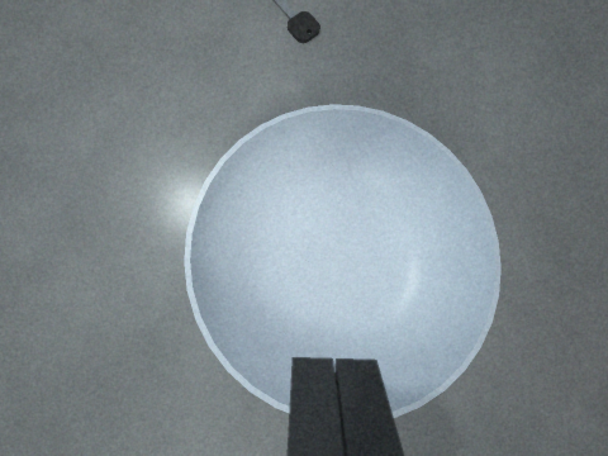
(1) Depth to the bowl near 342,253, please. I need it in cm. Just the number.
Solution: 21.4
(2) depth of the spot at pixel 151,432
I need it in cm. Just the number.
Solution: 18.9
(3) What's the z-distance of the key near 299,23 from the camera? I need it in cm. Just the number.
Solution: 24.2
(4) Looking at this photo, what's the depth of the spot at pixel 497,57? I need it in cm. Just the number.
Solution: 25.6
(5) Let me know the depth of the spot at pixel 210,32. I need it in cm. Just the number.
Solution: 23.8
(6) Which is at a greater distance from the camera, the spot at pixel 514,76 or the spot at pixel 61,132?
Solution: spot at pixel 514,76
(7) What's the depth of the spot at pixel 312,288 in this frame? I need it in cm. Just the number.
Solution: 20.8
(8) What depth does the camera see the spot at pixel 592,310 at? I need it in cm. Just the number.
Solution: 22.7
